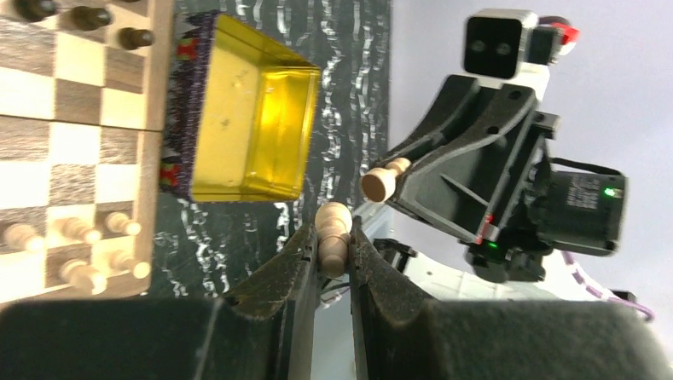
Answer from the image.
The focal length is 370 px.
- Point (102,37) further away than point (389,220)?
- No
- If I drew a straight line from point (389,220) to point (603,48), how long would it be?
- About 53.7 cm
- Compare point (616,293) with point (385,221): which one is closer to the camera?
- Point (616,293)
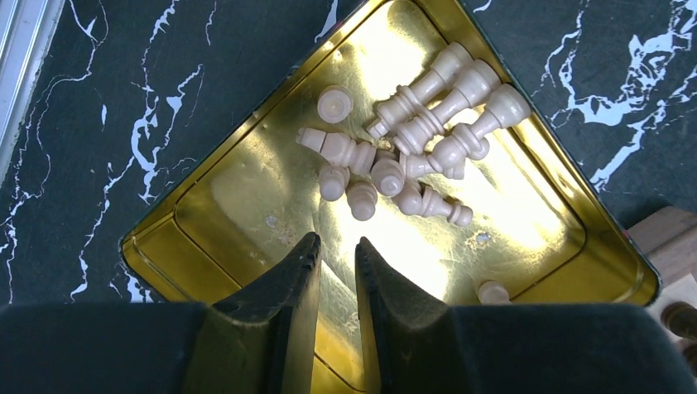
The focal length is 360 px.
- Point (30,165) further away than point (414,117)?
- Yes
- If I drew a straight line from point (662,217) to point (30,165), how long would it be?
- About 34.4 cm
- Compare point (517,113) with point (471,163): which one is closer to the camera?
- Point (517,113)
